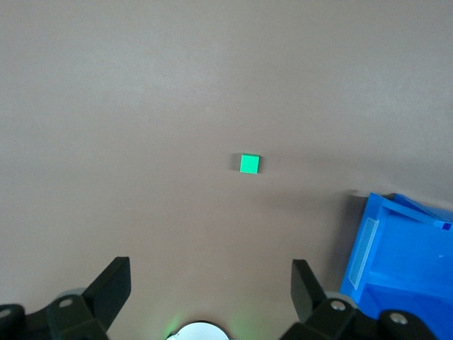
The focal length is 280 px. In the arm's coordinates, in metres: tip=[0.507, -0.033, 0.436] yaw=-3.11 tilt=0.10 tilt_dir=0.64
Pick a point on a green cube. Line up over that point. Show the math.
Green cube: pixel (249, 163)
Where the gripper would land: (241, 171)
Offset right in the image: about 0.018 m
Offset up in the image: about 0.020 m
Image right, in the arm's axes = (cos(yaw), sin(yaw)) = (cos(-3.11), sin(-3.11)) = (-1.000, -0.032)
Image up, in the arm's axes = (-sin(yaw), cos(yaw)) = (0.032, -1.000)
Move = offset right * image right + offset up * image up = 0.018 * (-1.000, -0.032) + 0.020 * (0.032, -1.000) = (-0.017, -0.021) m
New position = tip + move = (0.507, -0.033) + (-0.017, -0.021) = (0.490, -0.054) m
Distance to move = sqrt((-0.017)^2 + (-0.021)^2) = 0.027 m
Lined up to begin with (within 0.02 m)? 0.027 >= 0.02, so no
